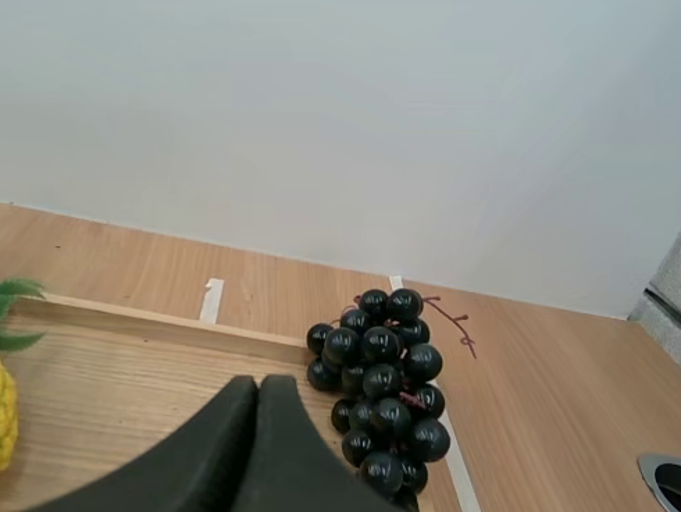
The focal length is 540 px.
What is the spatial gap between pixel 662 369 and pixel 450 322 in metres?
0.203

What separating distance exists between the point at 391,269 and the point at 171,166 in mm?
221

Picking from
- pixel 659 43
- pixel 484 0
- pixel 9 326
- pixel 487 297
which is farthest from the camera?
pixel 487 297

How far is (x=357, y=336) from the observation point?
0.307 m

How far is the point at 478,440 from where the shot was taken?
1.162ft

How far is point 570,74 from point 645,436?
0.945 feet

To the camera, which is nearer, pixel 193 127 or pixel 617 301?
pixel 193 127

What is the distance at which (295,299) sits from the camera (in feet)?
1.453

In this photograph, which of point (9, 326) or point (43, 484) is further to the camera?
point (9, 326)

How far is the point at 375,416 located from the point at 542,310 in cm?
32.9

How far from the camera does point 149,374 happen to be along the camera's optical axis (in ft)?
1.034

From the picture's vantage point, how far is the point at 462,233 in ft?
1.659

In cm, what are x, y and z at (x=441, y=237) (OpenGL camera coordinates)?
(9.4, 1.8, -50.6)

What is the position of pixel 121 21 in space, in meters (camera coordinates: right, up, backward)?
(-0.163, 0.175, -0.392)

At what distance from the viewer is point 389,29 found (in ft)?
1.356

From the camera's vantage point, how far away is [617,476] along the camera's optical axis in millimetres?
359

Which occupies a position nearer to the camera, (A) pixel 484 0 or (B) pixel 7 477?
(B) pixel 7 477

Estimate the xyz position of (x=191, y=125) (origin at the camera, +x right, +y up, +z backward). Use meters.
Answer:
(-0.122, 0.106, -0.436)

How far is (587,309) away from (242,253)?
35.5 centimetres

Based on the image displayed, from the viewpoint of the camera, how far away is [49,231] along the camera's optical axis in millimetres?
434

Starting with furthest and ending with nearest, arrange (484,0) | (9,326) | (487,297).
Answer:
(487,297) > (484,0) > (9,326)

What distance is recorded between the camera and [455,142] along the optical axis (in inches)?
18.22

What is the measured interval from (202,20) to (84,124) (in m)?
0.129
